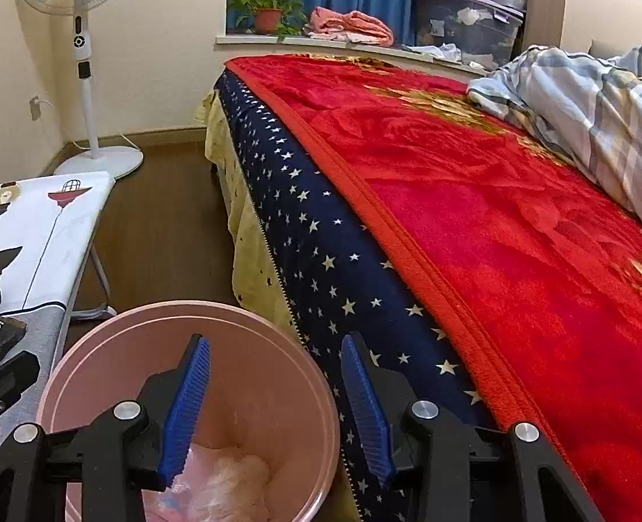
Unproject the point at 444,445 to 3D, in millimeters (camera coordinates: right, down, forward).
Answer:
(28, 39, 67)

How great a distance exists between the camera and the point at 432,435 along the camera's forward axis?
7.0 centimetres

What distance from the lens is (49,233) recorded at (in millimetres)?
370

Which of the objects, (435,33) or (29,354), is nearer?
(29,354)

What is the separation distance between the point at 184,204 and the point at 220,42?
76.5cm

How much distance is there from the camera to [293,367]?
1.018 feet

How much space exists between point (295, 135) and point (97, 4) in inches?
45.58

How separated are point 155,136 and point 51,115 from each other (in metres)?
0.505

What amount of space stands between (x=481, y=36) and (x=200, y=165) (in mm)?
1784

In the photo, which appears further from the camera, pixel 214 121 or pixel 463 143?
pixel 214 121

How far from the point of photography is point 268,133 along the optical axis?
41.8 cm

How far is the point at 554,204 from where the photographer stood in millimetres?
303

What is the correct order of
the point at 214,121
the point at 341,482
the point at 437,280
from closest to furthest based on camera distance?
the point at 437,280
the point at 341,482
the point at 214,121

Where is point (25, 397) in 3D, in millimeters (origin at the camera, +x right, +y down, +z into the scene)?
(-238, 116, 202)

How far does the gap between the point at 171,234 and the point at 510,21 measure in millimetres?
2255

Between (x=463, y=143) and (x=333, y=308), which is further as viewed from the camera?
(x=463, y=143)

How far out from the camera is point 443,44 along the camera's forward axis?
68.99 inches

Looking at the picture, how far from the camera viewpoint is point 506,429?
12.6 cm

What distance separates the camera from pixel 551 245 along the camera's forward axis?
22.9 centimetres

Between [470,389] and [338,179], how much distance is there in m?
0.199

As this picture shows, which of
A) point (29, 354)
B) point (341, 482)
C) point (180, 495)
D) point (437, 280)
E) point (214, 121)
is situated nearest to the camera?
point (29, 354)

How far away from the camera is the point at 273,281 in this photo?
0.381 m

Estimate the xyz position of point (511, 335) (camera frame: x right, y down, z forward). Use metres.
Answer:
(0.100, 0.038, 0.163)
